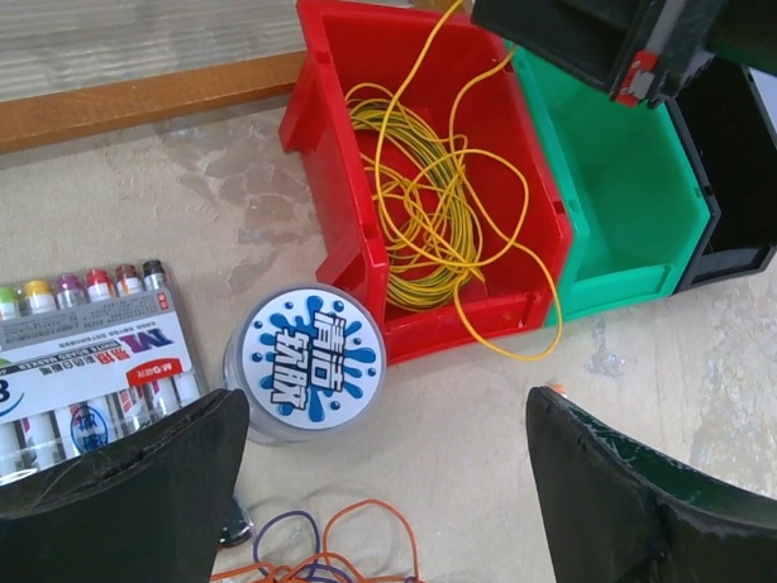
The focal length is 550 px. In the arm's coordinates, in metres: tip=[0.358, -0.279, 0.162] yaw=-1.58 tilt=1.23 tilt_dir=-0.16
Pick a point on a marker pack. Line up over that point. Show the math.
Marker pack: pixel (46, 367)
Where the gripper would land: (313, 436)
Offset right in the picture ≈ -0.105 m
Offset up in the picture ≈ 0.028 m
Picture right, in the arm's axes = (cos(yaw), sin(yaw)) = (cos(-1.58), sin(-1.58)) = (-0.009, -1.000)
Picture up, in the arm's axes = (-sin(yaw), cos(yaw)) = (1.000, -0.009)
Move = offset right × picture right + offset up × picture up = -0.105 × (-0.009, -1.000) + 0.028 × (1.000, -0.009) = (0.029, 0.105) m
Target = tip + move = (0.358, -0.279) + (0.029, 0.105) = (0.387, -0.174) m
Length of the move = √(0.029² + 0.105²) = 0.109 m
Lined up to begin with (within 0.02 m)? 0.109 ≥ 0.02, so no
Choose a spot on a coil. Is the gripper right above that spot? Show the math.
Coil: pixel (424, 214)
Where the gripper would land: (313, 436)
Offset right in the picture ≈ 0.067 m
Offset up in the picture ≈ 0.139 m
Picture right, in the arm's axes = (cos(yaw), sin(yaw)) = (cos(-1.58), sin(-1.58)) = (-0.009, -1.000)
Picture up, in the arm's axes = (-sin(yaw), cos(yaw)) = (1.000, -0.009)
Move = offset right × picture right + offset up × picture up = 0.067 × (-0.009, -1.000) + 0.139 × (1.000, -0.009) = (0.138, -0.068) m
Target = tip + move = (0.358, -0.279) + (0.138, -0.068) = (0.496, -0.347) m
Length of the move = √(0.138² + (-0.068)²) = 0.154 m
Lined up (within 0.02 m)? 0.154 ≥ 0.02, so no
